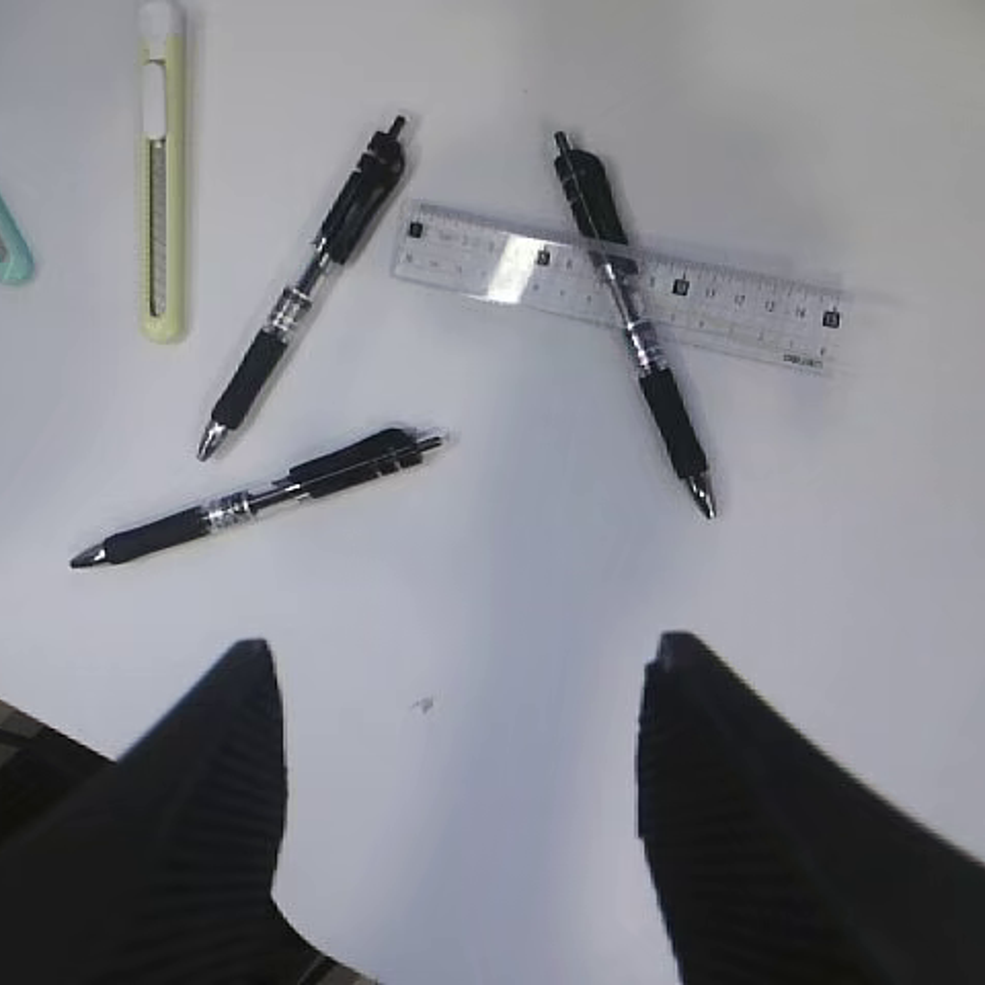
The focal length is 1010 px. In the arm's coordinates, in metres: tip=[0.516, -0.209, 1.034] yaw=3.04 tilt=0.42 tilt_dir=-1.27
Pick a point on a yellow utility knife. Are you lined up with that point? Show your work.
Yellow utility knife: pixel (163, 175)
Spot straight below the gripper: (559, 494)
Error right in the picture ~ -0.151 m
Error up in the picture ~ 0.119 m
Picture right, in the arm's axes = (cos(yaw), sin(yaw)) = (cos(3.04), sin(3.04)) = (-0.995, 0.101)
Picture up, in the arm's axes = (-sin(yaw), cos(yaw)) = (-0.101, -0.995)
Move = error right * picture right + error up * picture up = -0.151 * (-0.995, 0.101) + 0.119 * (-0.101, -0.995) = (0.138, -0.134) m
New position = tip + move = (0.516, -0.209) + (0.138, -0.134) = (0.654, -0.343) m
Length of the move = sqrt(0.138**2 + (-0.134)**2) = 0.192 m
Lined up (within 0.02 m)? 0.192 >= 0.02, so no
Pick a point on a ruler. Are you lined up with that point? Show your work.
Ruler: pixel (729, 308)
Spot straight below the gripper: (559, 494)
Error right in the picture ~ 0.058 m
Error up in the picture ~ 0.064 m
Picture right, in the arm's axes = (cos(yaw), sin(yaw)) = (cos(3.04), sin(3.04)) = (-0.995, 0.101)
Picture up, in the arm's axes = (-sin(yaw), cos(yaw)) = (-0.101, -0.995)
Move = error right * picture right + error up * picture up = 0.058 * (-0.995, 0.101) + 0.064 * (-0.101, -0.995) = (-0.064, -0.058) m
New position = tip + move = (0.516, -0.209) + (-0.064, -0.058) = (0.452, -0.267) m
Length of the move = sqrt((-0.064)**2 + (-0.058)**2) = 0.086 m
Lined up (within 0.02 m)? 0.086 >= 0.02, so no
